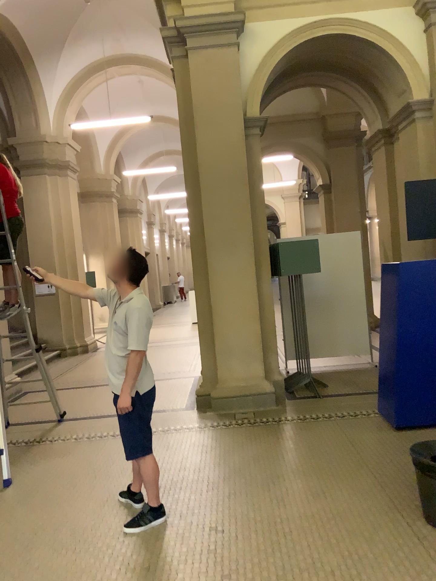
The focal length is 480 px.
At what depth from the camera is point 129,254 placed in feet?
9.76

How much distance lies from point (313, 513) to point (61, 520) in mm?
1620

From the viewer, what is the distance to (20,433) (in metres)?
4.73

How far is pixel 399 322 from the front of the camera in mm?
4191

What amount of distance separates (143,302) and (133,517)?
52.1 inches

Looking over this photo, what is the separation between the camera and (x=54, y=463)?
4.12 m

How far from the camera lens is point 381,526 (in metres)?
2.73

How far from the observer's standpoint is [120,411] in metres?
2.82

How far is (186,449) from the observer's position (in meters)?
4.17

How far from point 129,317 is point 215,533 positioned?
1.35 m

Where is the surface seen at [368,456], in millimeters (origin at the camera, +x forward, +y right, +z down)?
(3713, 1143, 1285)

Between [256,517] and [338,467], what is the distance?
35.2 inches

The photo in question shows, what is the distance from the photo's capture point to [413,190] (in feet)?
14.2

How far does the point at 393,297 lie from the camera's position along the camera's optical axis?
14.0ft

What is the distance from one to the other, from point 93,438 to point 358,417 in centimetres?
255

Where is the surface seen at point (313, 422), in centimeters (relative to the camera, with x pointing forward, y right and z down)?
(458, 89, 126)

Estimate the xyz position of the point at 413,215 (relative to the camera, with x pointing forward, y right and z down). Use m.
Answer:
(4.32, 1.74, -0.65)
